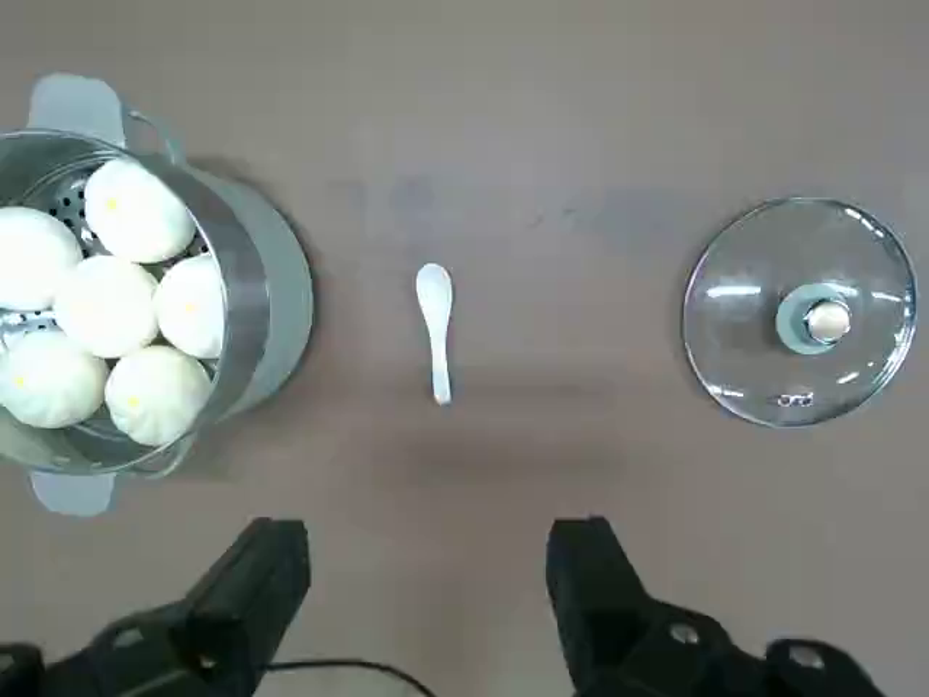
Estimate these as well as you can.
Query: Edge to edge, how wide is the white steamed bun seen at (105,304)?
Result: roughly 74 mm
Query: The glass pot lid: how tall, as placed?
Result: roughly 81 mm
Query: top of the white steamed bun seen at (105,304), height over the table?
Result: roughly 178 mm
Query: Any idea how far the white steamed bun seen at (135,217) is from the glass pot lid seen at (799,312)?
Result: roughly 562 mm
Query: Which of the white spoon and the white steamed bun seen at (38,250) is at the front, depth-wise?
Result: the white steamed bun
